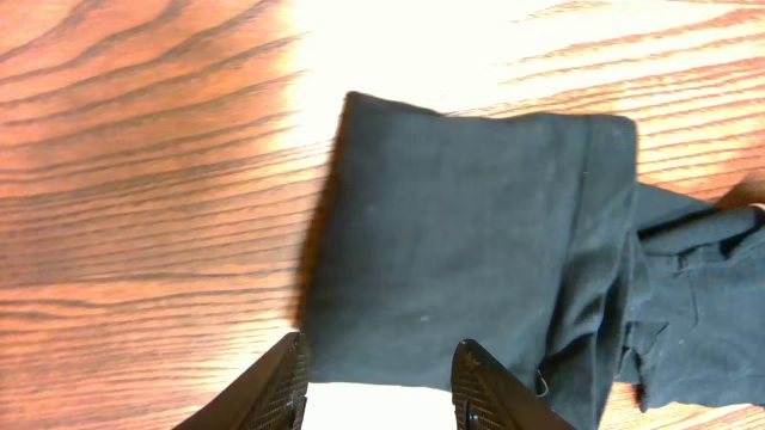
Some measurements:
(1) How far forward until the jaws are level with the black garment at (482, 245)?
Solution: The black garment at (482, 245): 4 inches.
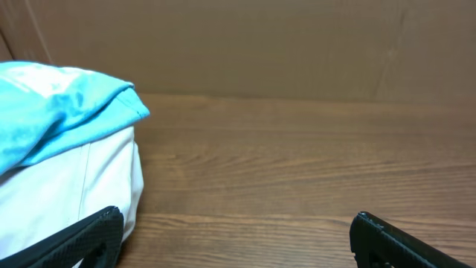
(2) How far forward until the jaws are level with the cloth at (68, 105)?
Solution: The cloth at (68, 105): 7 inches.
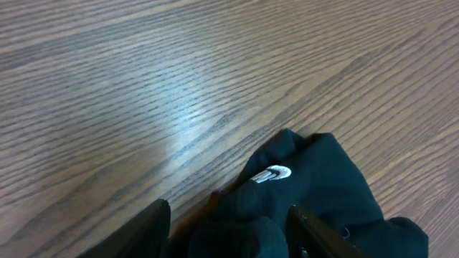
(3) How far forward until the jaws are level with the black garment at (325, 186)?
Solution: The black garment at (325, 186): 4 inches.
